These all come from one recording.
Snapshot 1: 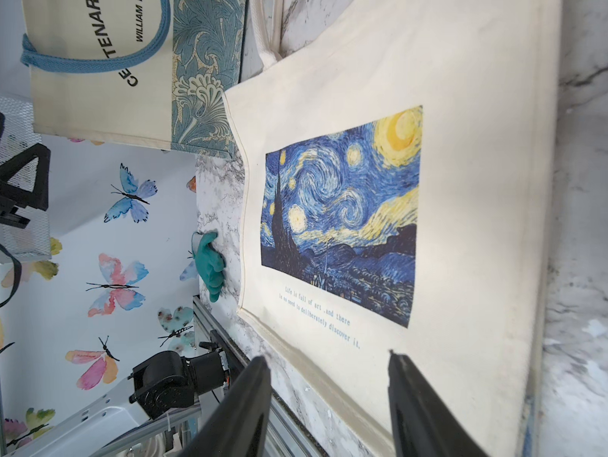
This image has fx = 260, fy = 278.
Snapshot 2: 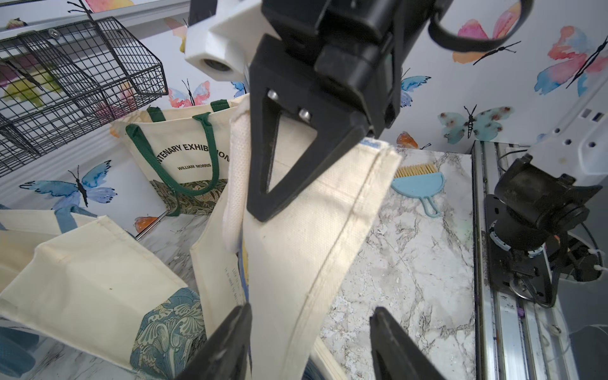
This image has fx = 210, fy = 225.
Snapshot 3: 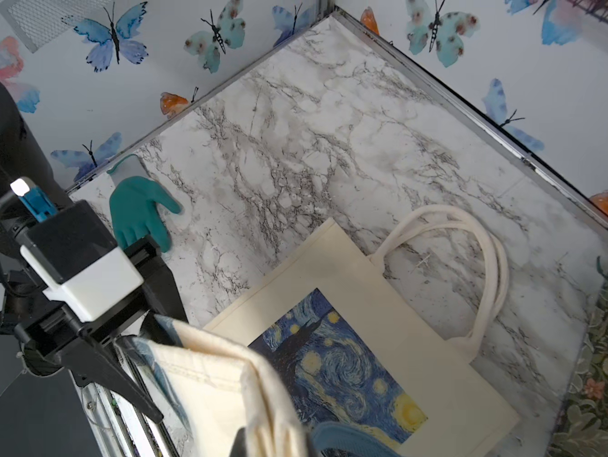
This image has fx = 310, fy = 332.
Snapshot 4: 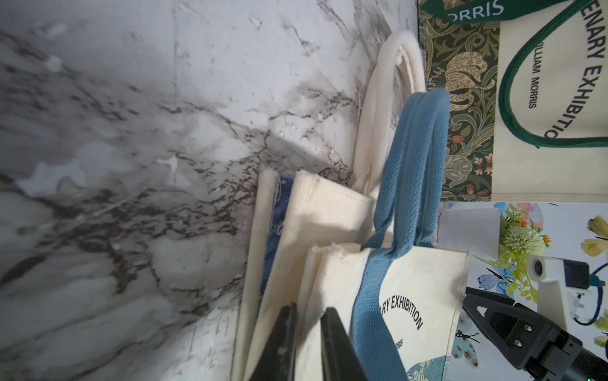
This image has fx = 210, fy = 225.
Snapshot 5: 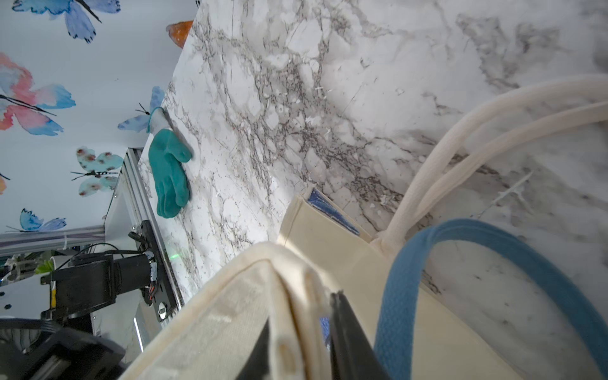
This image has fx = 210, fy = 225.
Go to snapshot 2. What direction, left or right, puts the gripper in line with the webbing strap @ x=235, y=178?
left
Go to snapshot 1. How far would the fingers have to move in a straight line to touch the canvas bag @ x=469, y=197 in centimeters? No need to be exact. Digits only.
12
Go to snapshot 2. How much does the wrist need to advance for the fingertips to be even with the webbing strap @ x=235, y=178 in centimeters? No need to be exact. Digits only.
6
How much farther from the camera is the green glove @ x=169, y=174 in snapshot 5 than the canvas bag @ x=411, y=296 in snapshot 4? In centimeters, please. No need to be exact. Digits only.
21
